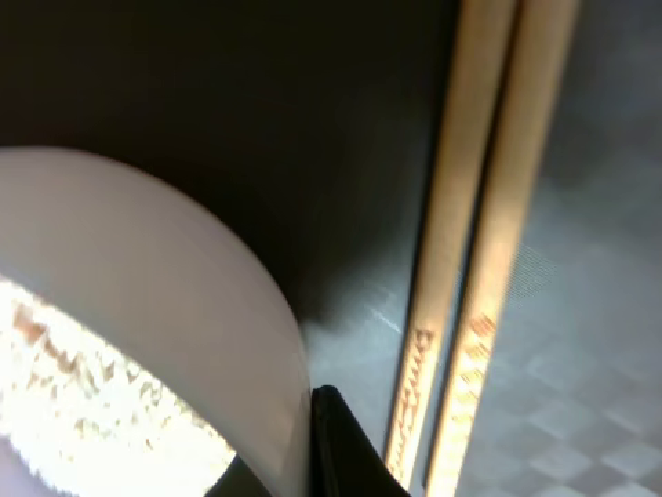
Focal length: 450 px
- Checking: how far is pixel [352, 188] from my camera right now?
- 9.2 centimeters
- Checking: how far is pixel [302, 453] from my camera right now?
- 7.4 centimeters
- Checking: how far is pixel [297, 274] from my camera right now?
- 10.3 centimeters
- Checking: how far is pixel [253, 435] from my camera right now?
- 6.5 centimeters
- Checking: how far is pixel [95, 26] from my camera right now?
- 7.9 centimeters
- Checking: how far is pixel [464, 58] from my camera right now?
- 7.8 centimeters
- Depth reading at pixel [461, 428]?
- 12.3 centimeters
